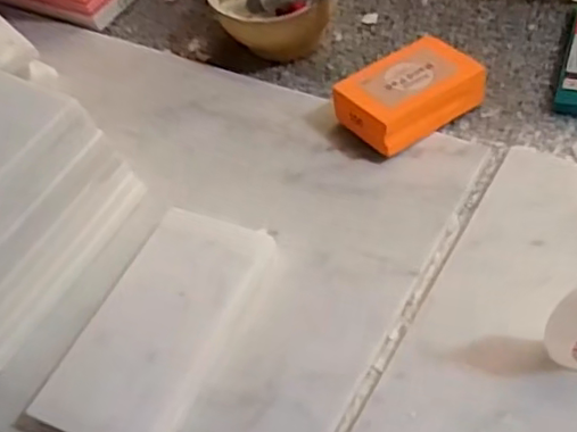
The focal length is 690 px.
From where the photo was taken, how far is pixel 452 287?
15.65 inches

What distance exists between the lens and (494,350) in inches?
14.43

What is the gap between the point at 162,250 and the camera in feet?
1.429

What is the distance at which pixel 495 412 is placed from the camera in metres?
0.345

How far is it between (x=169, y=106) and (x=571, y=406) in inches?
14.32

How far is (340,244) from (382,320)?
0.062m

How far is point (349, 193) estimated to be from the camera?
463 mm

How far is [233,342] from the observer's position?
1.304ft

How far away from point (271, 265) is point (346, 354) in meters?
0.075

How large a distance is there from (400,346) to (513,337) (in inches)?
2.54

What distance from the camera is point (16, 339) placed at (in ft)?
1.436

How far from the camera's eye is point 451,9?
0.573 meters

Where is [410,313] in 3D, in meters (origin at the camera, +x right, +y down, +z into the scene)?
(0.073, 0.058, 0.398)

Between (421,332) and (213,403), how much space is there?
0.123 m

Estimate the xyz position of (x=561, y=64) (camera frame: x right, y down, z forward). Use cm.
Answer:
(20.4, -11.3, 50.0)

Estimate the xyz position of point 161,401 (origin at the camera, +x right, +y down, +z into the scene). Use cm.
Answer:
(-6.7, 10.2, 37.9)

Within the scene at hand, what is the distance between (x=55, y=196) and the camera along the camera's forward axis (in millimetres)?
438
